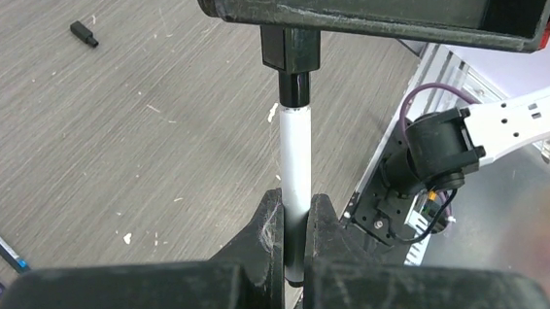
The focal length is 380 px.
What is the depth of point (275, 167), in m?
0.483
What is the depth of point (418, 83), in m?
0.647
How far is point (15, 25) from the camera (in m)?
0.422
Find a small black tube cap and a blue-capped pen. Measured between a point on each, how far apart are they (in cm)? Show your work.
Small black tube cap: pixel (85, 35), depth ≈ 43.8 cm
Blue-capped pen: pixel (9, 258), depth ≈ 33.7 cm
Difference across the image ≈ 23.2 cm
Depth difference = 43.8 − 33.7 = 10.1 cm
Distance = √(difference across the image² + depth difference²) = √(23.2² + 10.1²) = 25.3 cm
